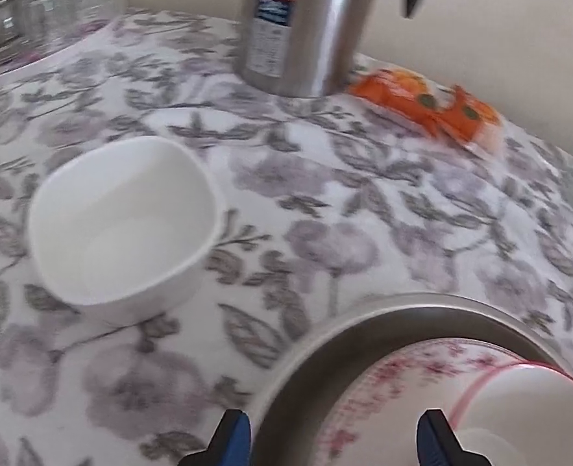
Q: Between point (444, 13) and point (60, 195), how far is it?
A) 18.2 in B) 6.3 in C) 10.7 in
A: A)
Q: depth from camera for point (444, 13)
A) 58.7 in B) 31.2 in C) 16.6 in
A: C)
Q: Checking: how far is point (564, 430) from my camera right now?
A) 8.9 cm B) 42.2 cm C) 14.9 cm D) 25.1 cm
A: C)
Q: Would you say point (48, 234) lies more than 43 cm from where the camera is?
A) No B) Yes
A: A)
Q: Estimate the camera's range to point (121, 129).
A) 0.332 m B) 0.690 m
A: A)
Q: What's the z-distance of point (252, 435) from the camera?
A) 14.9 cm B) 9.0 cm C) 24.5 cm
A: A)
